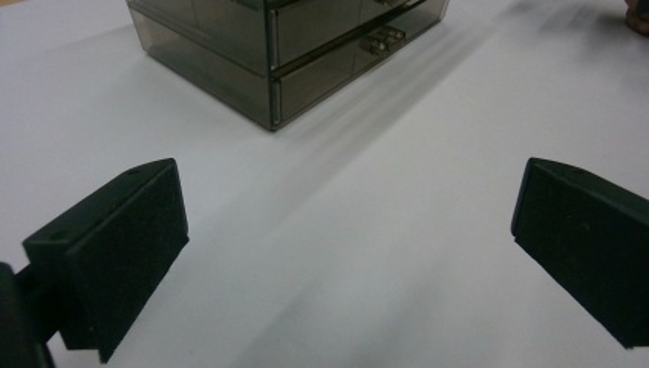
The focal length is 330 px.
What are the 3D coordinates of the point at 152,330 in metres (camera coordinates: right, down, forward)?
(-0.062, 0.053, 0.119)

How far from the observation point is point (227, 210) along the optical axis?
16.2cm

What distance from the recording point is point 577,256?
7.2 centimetres

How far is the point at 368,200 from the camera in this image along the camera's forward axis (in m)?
0.172

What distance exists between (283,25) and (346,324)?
0.138 m

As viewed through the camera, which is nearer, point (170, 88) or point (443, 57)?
point (170, 88)

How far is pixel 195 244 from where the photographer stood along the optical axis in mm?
149

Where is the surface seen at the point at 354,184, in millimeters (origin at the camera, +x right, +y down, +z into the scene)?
(16, 0, 179)

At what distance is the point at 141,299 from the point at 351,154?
0.462ft

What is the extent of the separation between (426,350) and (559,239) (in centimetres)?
7.2

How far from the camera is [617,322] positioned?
0.065m

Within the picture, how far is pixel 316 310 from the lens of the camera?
0.133m

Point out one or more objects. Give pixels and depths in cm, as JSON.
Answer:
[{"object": "box", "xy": [282, 52], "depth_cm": 16.8}]

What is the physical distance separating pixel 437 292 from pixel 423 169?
73 millimetres

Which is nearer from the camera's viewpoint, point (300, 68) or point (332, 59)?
point (300, 68)

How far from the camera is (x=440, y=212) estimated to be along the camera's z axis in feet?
0.559

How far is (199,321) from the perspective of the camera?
123mm

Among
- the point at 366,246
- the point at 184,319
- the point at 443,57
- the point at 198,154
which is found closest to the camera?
the point at 184,319
